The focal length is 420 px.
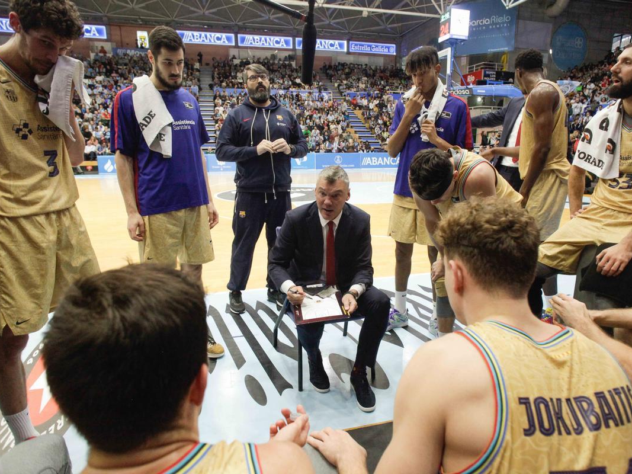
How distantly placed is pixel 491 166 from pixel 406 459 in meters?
1.87

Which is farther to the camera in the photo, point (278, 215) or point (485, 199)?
point (278, 215)

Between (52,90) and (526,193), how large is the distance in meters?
3.00

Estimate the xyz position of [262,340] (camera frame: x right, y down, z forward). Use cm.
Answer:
(-39, 76, 307)

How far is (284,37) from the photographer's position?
81.6 feet

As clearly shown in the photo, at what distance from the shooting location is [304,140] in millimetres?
3777

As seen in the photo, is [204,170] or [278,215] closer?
[204,170]

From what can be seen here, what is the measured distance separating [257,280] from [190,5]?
23.1 meters

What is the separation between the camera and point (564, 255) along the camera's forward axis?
2.32 m

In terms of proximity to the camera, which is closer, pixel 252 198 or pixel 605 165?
pixel 605 165

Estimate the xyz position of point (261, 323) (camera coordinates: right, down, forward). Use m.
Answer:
(-0.43, 0.69, 3.33)

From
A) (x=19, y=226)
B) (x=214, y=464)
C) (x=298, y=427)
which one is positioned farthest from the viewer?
(x=19, y=226)

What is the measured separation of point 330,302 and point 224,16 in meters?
25.6

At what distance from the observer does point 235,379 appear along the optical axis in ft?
8.47

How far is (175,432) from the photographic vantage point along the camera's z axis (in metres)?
0.79

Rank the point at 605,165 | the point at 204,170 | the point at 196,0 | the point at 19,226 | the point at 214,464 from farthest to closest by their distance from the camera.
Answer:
the point at 196,0 → the point at 204,170 → the point at 605,165 → the point at 19,226 → the point at 214,464

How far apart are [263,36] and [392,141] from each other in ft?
79.3

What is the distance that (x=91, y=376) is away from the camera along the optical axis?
0.70 meters

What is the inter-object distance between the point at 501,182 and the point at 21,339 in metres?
2.67

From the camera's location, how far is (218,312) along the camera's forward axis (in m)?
3.51

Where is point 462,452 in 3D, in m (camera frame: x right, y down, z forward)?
(0.32, 0.48, 0.90)

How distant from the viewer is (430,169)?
2.18 m

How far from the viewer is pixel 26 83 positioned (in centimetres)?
182
